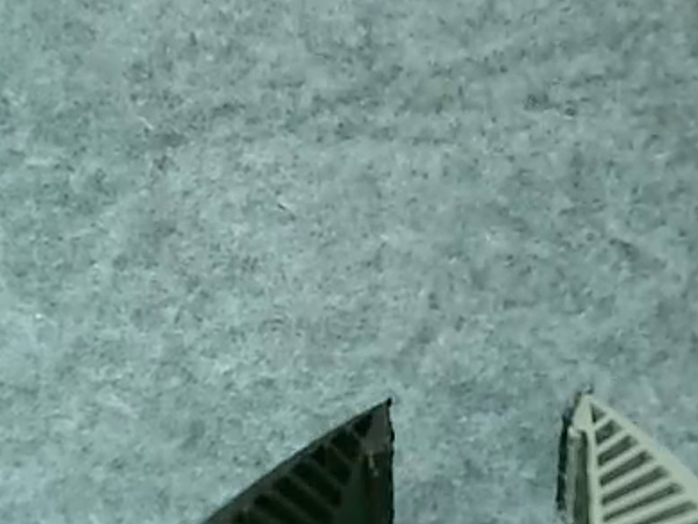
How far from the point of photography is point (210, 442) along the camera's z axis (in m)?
0.14

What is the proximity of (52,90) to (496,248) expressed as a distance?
0.08m

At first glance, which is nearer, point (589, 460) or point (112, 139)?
point (589, 460)

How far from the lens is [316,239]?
0.14m

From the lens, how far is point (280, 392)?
0.13m

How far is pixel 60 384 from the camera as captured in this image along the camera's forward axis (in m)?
0.14

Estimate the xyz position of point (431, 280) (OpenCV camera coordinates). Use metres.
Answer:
(0.013, 0.003, 0.130)

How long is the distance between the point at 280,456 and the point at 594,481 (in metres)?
0.06

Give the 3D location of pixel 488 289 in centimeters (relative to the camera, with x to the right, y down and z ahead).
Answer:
(2.2, 0.4, 12.8)

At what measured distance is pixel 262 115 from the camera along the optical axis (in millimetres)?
141

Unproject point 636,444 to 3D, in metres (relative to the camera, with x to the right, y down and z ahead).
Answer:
(0.038, 0.024, 0.103)

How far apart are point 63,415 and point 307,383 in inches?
1.69

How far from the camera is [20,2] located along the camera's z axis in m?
0.15

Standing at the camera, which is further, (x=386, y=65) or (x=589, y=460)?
(x=386, y=65)

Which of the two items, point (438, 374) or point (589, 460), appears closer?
point (589, 460)

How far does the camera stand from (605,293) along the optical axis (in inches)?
4.86

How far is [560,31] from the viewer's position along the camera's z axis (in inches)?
5.17

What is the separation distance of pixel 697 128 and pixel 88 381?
0.11 m

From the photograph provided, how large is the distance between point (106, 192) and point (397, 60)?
5.5 centimetres

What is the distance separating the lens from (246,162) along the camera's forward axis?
0.14 metres

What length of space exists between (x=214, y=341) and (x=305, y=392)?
18mm
